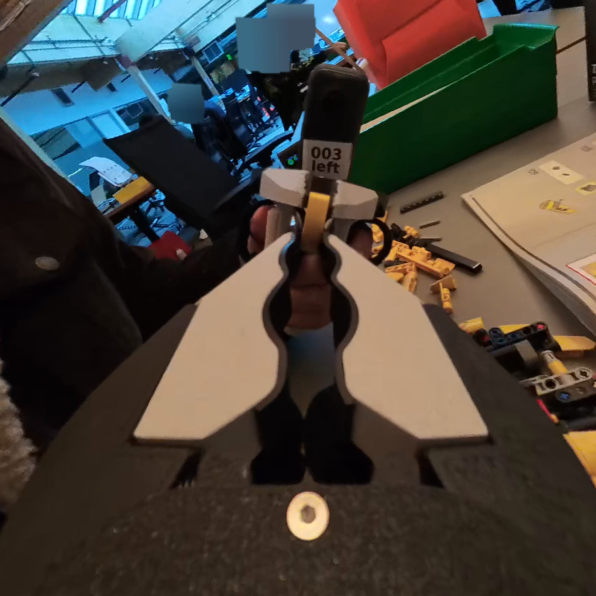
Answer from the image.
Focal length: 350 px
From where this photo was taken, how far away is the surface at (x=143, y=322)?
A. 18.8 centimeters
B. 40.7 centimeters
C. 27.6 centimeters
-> B
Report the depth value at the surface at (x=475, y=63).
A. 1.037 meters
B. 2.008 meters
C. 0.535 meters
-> C
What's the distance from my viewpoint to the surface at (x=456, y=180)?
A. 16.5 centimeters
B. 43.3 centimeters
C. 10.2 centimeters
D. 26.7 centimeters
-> B
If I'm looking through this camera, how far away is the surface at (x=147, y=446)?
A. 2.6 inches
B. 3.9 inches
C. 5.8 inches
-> A
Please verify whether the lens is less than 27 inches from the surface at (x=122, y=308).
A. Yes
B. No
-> A
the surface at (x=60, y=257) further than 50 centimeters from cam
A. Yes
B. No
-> B
